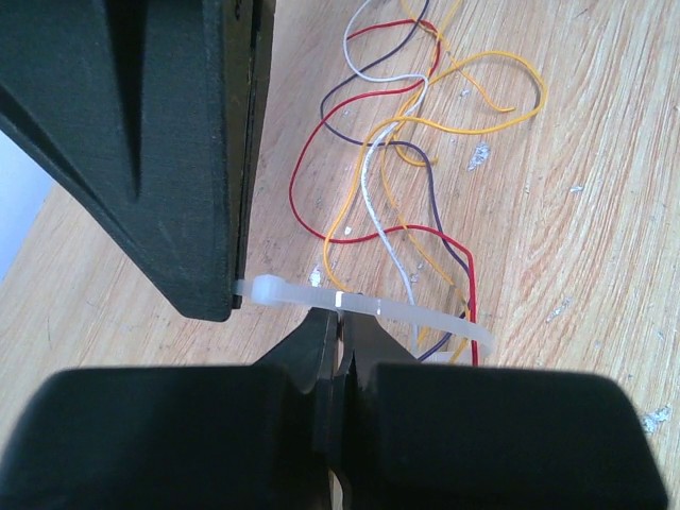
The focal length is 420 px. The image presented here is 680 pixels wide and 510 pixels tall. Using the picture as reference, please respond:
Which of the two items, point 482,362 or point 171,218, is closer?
point 171,218

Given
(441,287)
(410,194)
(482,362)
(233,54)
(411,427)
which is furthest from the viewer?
(410,194)

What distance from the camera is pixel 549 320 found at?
0.584 ft

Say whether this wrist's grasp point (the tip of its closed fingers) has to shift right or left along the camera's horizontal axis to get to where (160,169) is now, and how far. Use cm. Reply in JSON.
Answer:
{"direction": "left", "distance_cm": 3.4}

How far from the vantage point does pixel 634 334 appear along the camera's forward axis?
0.161 m

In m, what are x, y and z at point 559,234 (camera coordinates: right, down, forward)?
(0.100, -0.010, 0.188)

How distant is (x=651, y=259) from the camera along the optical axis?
16.6cm

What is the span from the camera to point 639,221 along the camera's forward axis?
0.570 ft

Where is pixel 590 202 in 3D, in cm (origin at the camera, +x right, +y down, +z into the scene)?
(11.3, -2.4, 18.7)

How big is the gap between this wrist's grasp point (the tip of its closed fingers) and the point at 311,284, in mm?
103

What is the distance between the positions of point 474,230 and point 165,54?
0.542 ft

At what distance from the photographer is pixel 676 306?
0.515 ft

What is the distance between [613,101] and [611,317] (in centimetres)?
10.6

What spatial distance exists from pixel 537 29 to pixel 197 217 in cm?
23.3

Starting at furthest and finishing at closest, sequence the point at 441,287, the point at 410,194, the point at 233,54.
the point at 410,194, the point at 441,287, the point at 233,54

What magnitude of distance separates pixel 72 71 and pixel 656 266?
0.204m

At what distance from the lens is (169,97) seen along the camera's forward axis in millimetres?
89

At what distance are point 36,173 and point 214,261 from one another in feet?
1.937

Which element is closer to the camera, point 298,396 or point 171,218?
point 298,396

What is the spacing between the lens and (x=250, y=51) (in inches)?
3.45

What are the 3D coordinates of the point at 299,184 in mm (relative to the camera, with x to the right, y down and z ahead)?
(-29, -50, 289)

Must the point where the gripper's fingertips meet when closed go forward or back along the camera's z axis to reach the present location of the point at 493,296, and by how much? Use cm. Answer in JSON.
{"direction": "forward", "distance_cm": 4.4}

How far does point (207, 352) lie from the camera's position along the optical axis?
10.86 inches

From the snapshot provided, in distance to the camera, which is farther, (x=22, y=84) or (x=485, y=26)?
(x=485, y=26)

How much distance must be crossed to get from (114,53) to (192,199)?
3.3 cm

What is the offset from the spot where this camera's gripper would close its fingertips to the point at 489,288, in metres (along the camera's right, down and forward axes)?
(0.077, -0.003, 0.046)

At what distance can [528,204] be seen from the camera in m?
0.201
